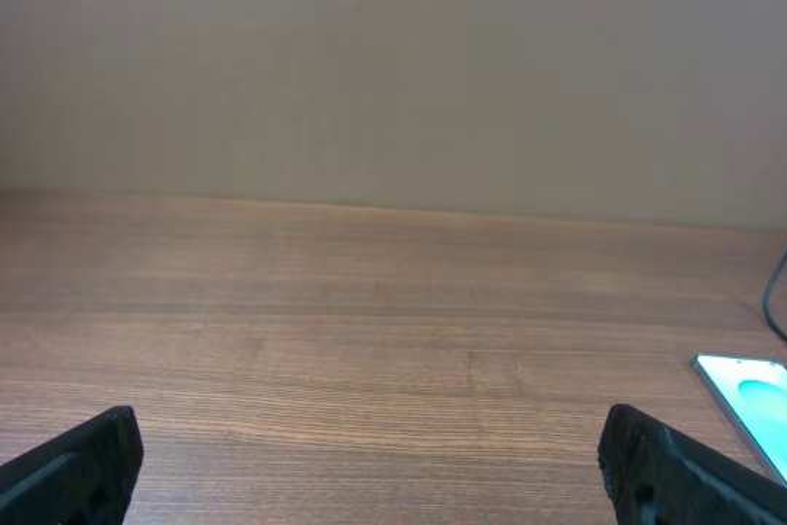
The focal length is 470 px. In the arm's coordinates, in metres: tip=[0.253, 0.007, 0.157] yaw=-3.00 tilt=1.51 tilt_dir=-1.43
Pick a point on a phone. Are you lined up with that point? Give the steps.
Phone: at (786, 425)
Spot straight below the gripper: below the image
Offset right in the image ≈ 0.298 m
Offset up in the image ≈ 0.165 m
Image right, in the arm's axes = (cos(yaw), sin(yaw)) = (cos(-3.00), sin(-3.00)) = (-0.990, -0.141)
Image up, in the arm's axes = (-sin(yaw), cos(yaw)) = (0.141, -0.990)
Move = offset right × image right + offset up × image up = 0.298 × (-0.990, -0.141) + 0.165 × (0.141, -0.990) = (-0.272, -0.205) m
Goal = tip + move = (0.253, 0.007) + (-0.272, -0.205) = (-0.019, -0.198) m
Distance to move = √((-0.272)² + (-0.205)²) = 0.341 m
Lined up (within 0.02 m)? 0.341 ≥ 0.02, so no
